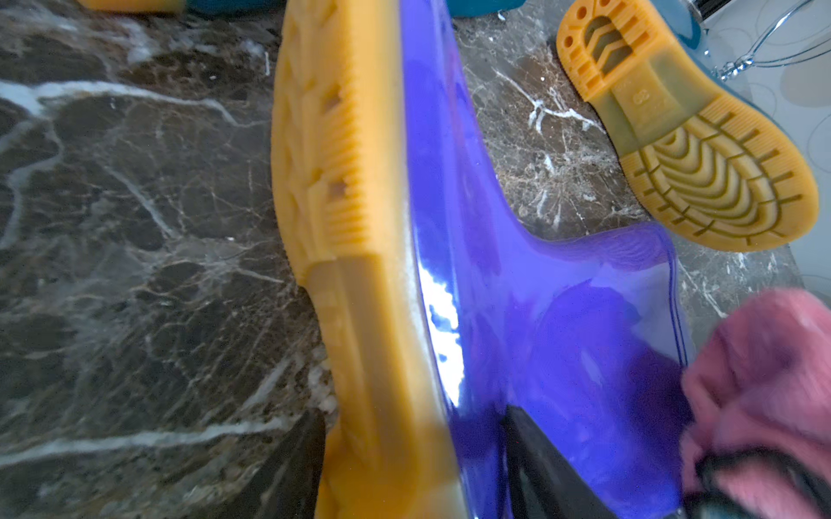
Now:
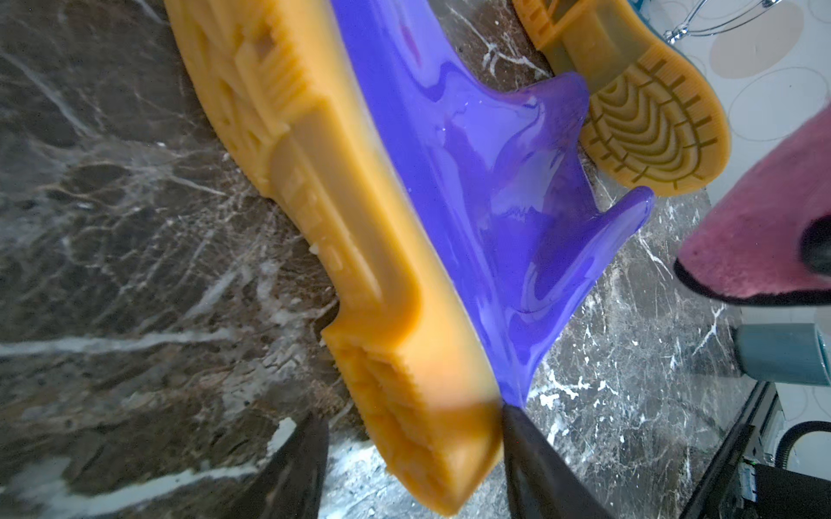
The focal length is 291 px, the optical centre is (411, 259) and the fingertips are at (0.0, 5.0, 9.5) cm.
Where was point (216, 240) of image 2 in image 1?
[273, 328]
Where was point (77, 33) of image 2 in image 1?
[169, 145]
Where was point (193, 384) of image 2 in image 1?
[246, 477]
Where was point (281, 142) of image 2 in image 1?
[324, 264]
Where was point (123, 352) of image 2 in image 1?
[187, 445]
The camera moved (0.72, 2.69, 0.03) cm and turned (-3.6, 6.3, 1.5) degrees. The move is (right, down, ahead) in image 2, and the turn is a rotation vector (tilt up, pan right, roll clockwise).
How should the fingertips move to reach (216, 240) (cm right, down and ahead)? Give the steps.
In image 1: (273, 328)
Lens distortion: small
Without the rotation = (273, 328) rotated by (3.6, -6.3, -1.5) degrees = (236, 317)
Shift in y = 317 − 240 = 77 px
Pixels from centre = 317 − 259 = 58 px
Depth = (focal length × move down − pixels from centre × move ahead) ÷ shift = (291 × 2.69 − 58 × 0.03) ÷ 77 = (782.79 − 1.74) ÷ 77 = 781.05 ÷ 77 = 10.1 cm
Right of the camera = (x − centre x) × depth ÷ focal length = (216 − 411) × 10.1 ÷ 291 = -6.8 cm
Down from the camera = (y − centre y) × depth ÷ focal length = (240 − 259) × 10.1 ÷ 291 = -0.7 cm
Offset = (right, down, depth) − fingertips = (-6.8, -0.7, 10.1) − (0.0, 5.0, 9.5) = (-6.8, -5.7, 0.6) cm
Between the fingers? no
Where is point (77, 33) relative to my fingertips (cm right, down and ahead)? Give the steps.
In image 1: (169, 145)
Lens distortion: small
Without the rotation = (169, 145) rotated by (3.6, -6.3, -1.5) degrees = (97, 117)
Shift in y = 117 − 33 = 84 px
Pixels from centre = 117 − 259 = -142 px
Depth = (focal length × move down − pixels from centre × move ahead) ÷ shift = (291 × 2.69 − (-142) × 0.03) ÷ 84 = (782.79 − (-4.26)) ÷ 84 = 787.05 ÷ 84 = 9.4 cm
Right of the camera ≈ -10.8 cm
Down from the camera ≈ -6.9 cm
Offset = (right, down, depth) − fingertips = (-10.8, -6.9, 9.4) − (0.0, 5.0, 9.5) = (-10.8, -11.9, -0.1) cm
Between the fingers? no
